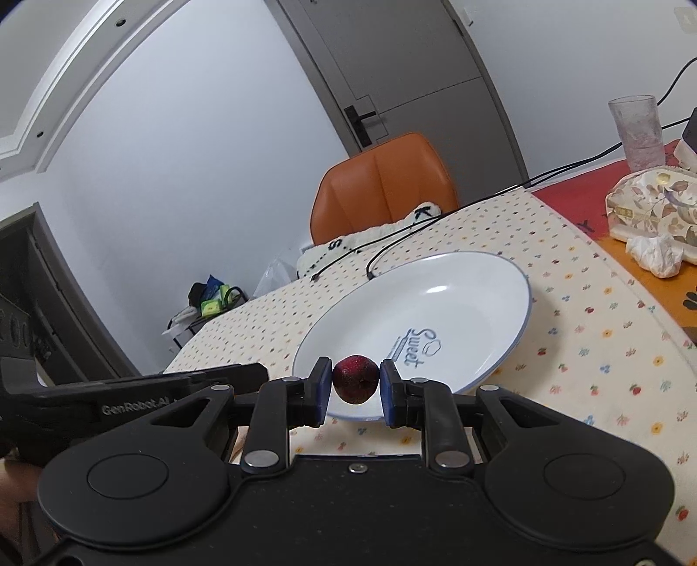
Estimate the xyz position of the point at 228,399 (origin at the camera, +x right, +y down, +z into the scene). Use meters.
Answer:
(-0.037, 0.031, 0.083)

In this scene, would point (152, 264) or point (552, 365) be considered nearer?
point (552, 365)

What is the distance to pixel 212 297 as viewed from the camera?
1.909 meters

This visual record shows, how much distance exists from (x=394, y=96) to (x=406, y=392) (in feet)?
5.553

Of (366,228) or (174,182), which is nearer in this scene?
(366,228)

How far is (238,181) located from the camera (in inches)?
68.01

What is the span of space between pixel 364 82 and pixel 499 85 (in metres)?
0.687

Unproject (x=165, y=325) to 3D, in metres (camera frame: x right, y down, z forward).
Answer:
(-1.515, 0.289, 2.241)

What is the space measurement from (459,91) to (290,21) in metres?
0.981

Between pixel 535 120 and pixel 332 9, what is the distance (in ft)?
3.838

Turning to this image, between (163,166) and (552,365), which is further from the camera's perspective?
(163,166)

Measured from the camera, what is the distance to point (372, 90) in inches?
56.76

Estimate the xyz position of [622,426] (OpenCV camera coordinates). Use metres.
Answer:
(0.144, 0.075, 0.121)

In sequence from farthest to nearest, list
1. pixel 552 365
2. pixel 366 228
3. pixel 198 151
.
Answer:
pixel 198 151 → pixel 366 228 → pixel 552 365

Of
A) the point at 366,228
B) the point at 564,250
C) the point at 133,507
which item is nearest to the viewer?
the point at 133,507

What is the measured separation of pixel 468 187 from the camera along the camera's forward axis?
1.623 meters

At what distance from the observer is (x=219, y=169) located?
169.9 cm

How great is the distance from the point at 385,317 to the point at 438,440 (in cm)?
26.4

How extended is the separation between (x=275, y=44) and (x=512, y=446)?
1932mm

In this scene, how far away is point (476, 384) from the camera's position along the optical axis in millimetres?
165

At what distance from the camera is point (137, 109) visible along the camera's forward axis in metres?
1.526

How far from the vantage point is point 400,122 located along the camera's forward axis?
150.9 centimetres

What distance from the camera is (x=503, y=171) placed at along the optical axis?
1559 mm
